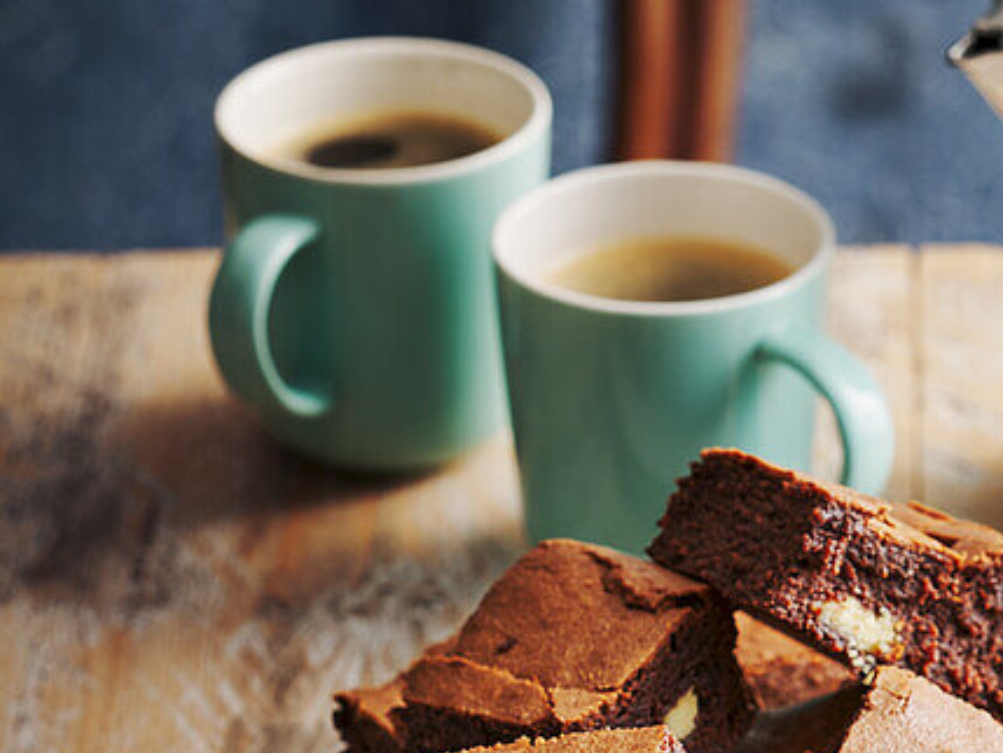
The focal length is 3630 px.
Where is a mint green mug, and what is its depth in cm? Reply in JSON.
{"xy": [368, 249], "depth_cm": 95.8}
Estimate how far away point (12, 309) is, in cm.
109.5
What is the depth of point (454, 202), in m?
0.956
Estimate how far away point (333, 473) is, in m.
1.020
